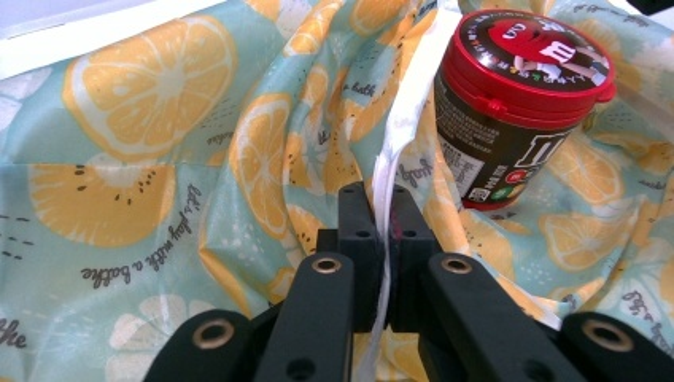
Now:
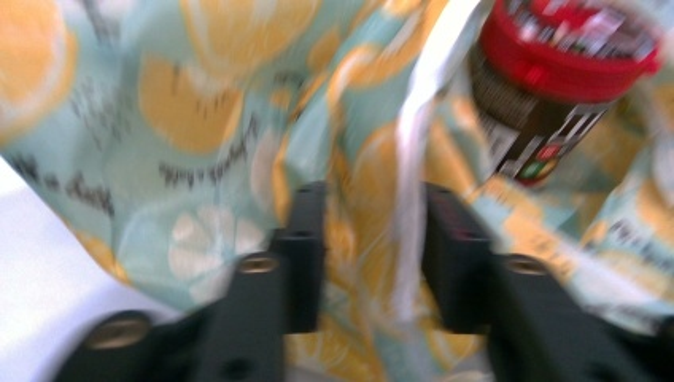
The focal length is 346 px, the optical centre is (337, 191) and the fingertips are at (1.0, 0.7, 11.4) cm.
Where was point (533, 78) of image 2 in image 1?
[495, 107]
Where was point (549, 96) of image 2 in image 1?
[512, 123]
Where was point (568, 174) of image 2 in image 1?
[537, 193]
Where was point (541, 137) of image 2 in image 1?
[506, 164]
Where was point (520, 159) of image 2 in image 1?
[487, 187]
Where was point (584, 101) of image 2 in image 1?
[546, 126]
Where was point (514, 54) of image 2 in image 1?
[475, 85]
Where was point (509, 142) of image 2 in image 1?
[475, 171]
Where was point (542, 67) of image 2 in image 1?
[504, 96]
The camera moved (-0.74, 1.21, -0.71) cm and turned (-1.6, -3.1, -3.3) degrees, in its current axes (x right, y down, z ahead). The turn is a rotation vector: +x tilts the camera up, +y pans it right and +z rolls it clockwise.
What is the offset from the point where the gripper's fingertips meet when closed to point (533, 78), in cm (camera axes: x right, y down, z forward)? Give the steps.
Match in image 1: (495, 107)
Lens distortion: small
Without the rotation = (495, 107) rotated by (1.6, 3.1, 3.3) degrees = (524, 104)
Parallax in y = 104 - 78 = 26 px
Pixels from centre = 104 - 191 = -87 px
Depth = (focal length · move down - pixels from centre · move ahead) / parallax = (346 · 1.21 - (-87) · (-0.71)) / 26 = (418.66 - 61.77) / 26 = 356.89 / 26 = 13.7 cm
Right of the camera = (x - centre x) · depth / focal length = (533 - 337) · 13.7 / 346 = 7.8 cm
Down from the camera = (y - centre y) · depth / focal length = (78 - 191) · 13.7 / 346 = -4.5 cm
From the fingertips = (right, down, depth) - fingertips = (7.8, -4.5, 13.7) - (1.0, 0.7, 11.4) = (6.8, -5.2, 2.3) cm
Between the fingers? no
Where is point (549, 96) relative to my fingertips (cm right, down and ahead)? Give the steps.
Match in image 1: (512, 123)
Lens distortion: small
Without the rotation = (512, 123) rotated by (1.6, 3.1, 3.3) degrees = (541, 122)
Parallax in y = 122 - 96 = 26 px
Pixels from centre = 122 - 191 = -69 px
Depth = (focal length · move down - pixels from centre · move ahead) / parallax = (346 · 1.21 - (-69) · (-0.71)) / 26 = (418.66 - 48.99) / 26 = 369.67 / 26 = 14.2 cm
Right of the camera = (x - centre x) · depth / focal length = (549 - 337) · 14.2 / 346 = 8.7 cm
Down from the camera = (y - centre y) · depth / focal length = (96 - 191) · 14.2 / 346 = -3.9 cm
From the fingertips = (right, down, depth) - fingertips = (8.7, -3.9, 14.2) - (1.0, 0.7, 11.4) = (7.7, -4.6, 2.8) cm
Between the fingers? no
